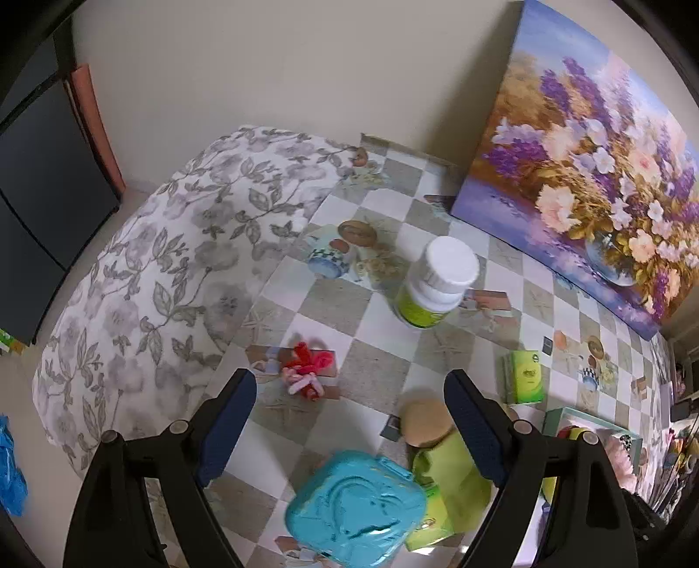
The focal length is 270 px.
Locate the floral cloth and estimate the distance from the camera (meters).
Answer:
(153, 271), 0.295 meters

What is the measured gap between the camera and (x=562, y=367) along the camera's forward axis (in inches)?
11.05

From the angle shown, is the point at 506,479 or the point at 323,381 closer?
the point at 506,479

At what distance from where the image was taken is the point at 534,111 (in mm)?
223

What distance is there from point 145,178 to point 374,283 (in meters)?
1.085

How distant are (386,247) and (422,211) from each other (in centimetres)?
10.0

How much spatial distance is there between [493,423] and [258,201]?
39.0cm

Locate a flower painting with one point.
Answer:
(590, 153)

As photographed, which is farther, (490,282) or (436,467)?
(490,282)

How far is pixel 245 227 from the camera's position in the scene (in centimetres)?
33.9

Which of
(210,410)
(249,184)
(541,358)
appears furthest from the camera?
(249,184)

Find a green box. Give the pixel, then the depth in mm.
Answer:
(524, 378), 248 mm

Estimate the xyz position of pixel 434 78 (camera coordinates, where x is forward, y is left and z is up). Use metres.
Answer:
(0.302, -0.137, 0.354)

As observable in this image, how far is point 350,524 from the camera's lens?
0.127 metres

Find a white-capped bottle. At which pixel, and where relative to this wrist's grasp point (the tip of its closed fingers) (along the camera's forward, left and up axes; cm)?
(437,284), offset (8.1, -7.3, 4.7)

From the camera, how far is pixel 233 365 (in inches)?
10.03

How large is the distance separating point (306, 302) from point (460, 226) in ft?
0.848

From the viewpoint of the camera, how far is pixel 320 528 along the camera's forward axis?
126mm

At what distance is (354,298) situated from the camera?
30.3cm

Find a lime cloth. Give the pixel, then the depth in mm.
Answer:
[455,476], 201 mm

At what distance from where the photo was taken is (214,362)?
25.4 cm

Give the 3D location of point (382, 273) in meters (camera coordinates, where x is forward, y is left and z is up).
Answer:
(0.322, -0.041, 0.032)

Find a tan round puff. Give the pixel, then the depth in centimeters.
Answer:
(426, 422), 22.5 centimeters
